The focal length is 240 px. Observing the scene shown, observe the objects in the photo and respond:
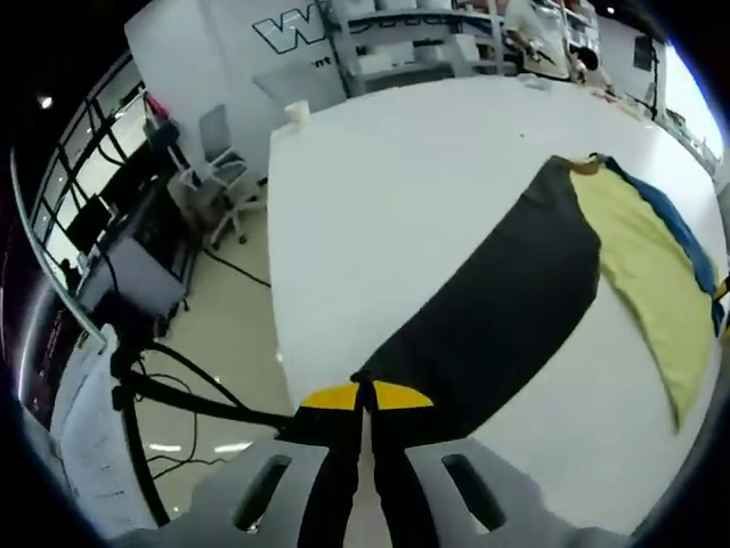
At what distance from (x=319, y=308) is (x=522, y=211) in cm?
24.8

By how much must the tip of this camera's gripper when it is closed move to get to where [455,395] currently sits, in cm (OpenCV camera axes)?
(6.5, 3.8, 2.9)

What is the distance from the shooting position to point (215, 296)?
1437 millimetres

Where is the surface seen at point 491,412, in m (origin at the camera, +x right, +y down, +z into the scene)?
(0.087, 0.100, 0.138)

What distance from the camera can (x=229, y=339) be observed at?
1204 mm

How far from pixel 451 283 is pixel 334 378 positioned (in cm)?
12.9

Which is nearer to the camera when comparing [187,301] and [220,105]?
[220,105]

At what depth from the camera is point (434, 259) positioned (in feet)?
0.75

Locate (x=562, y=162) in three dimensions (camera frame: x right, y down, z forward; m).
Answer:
(0.299, -0.172, 0.257)

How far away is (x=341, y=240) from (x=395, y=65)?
6.901ft

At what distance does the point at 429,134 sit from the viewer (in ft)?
1.30

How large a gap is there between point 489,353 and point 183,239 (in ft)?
7.25

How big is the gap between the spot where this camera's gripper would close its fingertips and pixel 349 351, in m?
0.07

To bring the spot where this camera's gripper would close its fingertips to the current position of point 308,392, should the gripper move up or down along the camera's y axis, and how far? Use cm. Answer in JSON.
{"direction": "down", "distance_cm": 4.8}

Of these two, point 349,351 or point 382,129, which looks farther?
point 382,129

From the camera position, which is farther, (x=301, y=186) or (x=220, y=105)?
(x=220, y=105)

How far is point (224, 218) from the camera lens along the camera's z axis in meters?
1.70

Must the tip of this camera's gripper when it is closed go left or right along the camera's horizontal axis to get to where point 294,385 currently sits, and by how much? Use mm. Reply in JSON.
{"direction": "left", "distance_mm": 62}

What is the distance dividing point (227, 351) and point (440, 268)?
4.468 ft

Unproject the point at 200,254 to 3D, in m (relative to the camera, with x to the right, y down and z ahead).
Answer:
(-1.536, -0.176, 1.802)

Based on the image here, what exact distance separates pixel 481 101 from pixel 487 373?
0.69 meters

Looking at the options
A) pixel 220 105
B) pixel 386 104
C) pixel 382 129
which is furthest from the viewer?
pixel 220 105

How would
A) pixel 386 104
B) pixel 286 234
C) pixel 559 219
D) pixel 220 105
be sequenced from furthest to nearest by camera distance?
pixel 220 105 > pixel 386 104 > pixel 286 234 > pixel 559 219

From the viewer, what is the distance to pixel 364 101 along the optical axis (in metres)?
0.65

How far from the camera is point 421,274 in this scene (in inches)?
8.79

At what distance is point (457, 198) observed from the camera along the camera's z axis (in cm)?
27.4

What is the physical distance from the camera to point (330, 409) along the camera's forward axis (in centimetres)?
8.0
